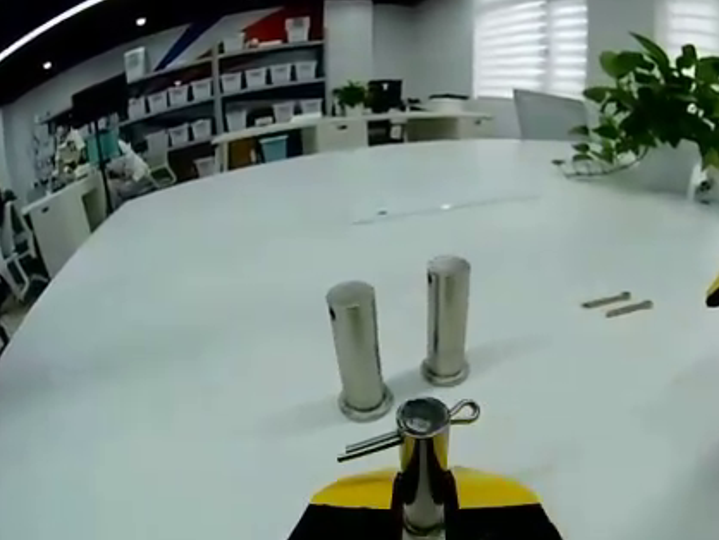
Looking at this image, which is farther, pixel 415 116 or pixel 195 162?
pixel 195 162

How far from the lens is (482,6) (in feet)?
10.89

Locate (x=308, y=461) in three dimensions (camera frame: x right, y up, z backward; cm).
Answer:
(-2.5, -8.5, -14.7)

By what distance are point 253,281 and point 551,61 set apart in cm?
352.4

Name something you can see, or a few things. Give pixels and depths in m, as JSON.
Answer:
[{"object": "cotter pin", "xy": [403, 437], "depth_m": 0.087}]

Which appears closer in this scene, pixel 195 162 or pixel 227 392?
pixel 227 392

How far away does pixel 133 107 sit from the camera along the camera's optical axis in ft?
13.40

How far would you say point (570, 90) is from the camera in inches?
98.83

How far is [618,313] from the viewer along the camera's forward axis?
215 millimetres

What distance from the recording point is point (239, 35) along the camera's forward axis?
416.8 cm

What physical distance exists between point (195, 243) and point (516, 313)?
0.37 metres

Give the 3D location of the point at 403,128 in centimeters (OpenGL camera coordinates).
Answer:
(45.0, 161.2, -389.1)

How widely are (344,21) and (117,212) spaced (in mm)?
5181

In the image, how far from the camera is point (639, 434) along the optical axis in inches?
4.98

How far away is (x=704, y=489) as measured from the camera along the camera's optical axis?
8.5cm

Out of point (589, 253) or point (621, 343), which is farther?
point (589, 253)

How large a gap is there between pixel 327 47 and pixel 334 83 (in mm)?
577

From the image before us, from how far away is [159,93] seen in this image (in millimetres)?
4116
